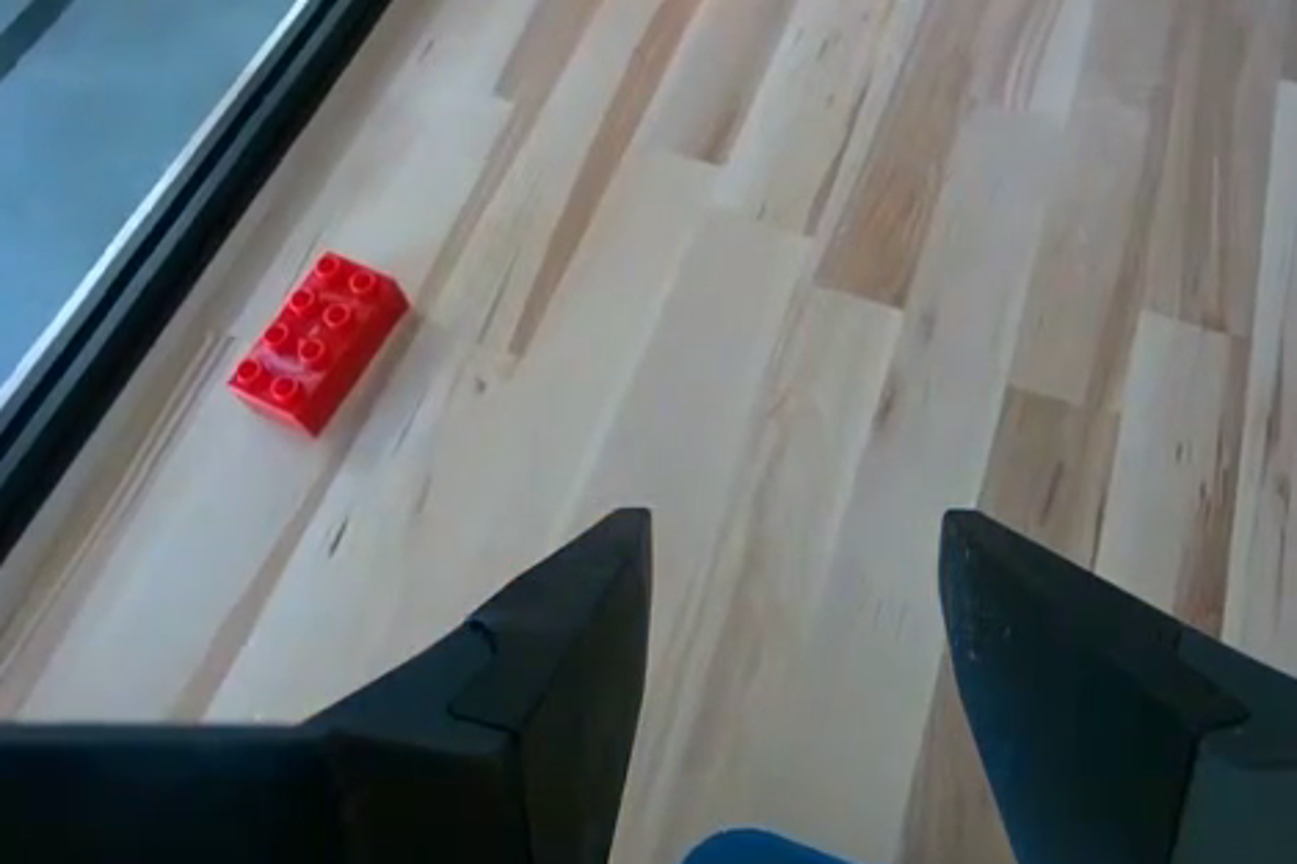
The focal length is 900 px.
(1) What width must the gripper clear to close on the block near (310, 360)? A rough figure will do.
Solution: Around 4 centimetres across.
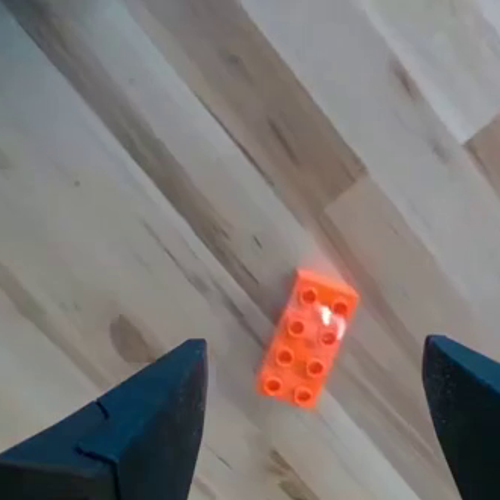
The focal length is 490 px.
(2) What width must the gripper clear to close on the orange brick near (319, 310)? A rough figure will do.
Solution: Around 3 centimetres across.
